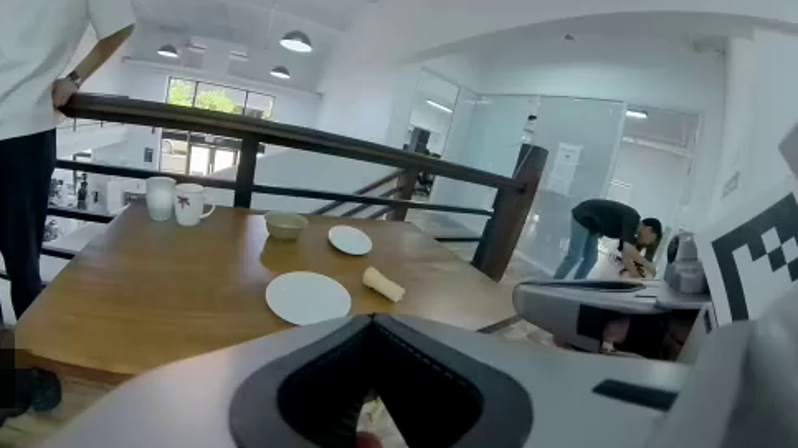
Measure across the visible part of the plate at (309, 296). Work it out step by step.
Real size ≈ 15.1 cm
Edges: (266, 298), (351, 298)
Apparent size = 351 - 266 = 85 px
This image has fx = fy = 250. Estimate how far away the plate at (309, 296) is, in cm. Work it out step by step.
Distance = focal length × real size / apparent size = 250 × 15.1 / 85 = 44.4 cm
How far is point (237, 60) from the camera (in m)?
4.079
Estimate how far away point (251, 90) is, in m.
4.444
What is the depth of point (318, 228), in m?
0.739
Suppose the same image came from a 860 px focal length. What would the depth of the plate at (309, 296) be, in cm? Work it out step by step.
Distance = focal length × real size / apparent size = 860 × 15.1 / 85 = 152.8 cm
